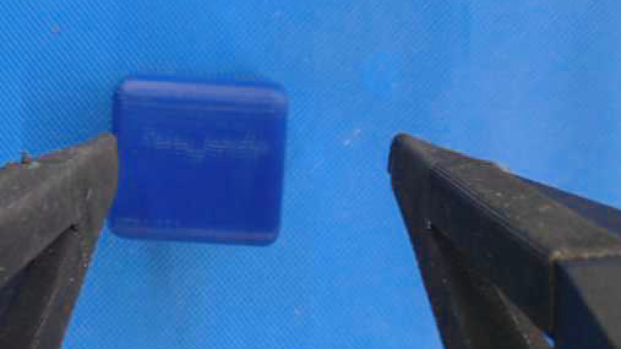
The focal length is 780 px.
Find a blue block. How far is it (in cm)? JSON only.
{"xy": [201, 145], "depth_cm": 16.8}
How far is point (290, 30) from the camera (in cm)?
20.9
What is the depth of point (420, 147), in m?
0.148
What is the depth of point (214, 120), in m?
0.168
